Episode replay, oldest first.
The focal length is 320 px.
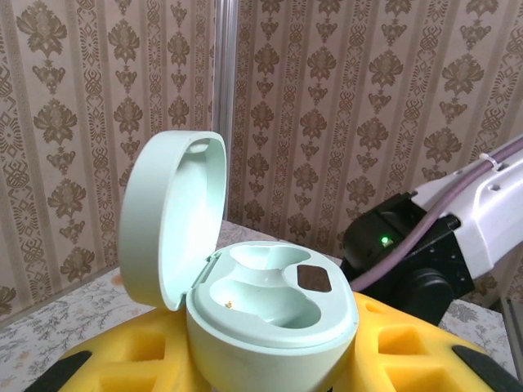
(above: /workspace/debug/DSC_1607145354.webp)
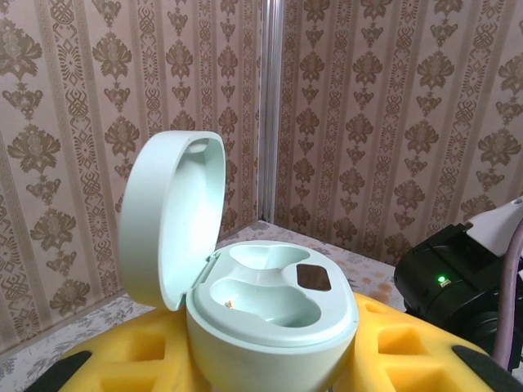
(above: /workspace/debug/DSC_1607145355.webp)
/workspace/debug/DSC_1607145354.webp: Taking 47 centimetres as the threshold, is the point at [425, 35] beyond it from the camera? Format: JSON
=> {"value": true}
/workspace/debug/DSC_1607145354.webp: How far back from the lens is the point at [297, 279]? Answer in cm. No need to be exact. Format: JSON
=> {"value_cm": 8}
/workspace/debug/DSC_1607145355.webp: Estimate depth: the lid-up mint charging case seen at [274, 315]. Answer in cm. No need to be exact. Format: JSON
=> {"value_cm": 7}
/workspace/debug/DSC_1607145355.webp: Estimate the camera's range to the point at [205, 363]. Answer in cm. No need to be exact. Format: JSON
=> {"value_cm": 6}
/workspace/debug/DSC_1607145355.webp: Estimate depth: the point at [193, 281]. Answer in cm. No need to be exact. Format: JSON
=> {"value_cm": 8}
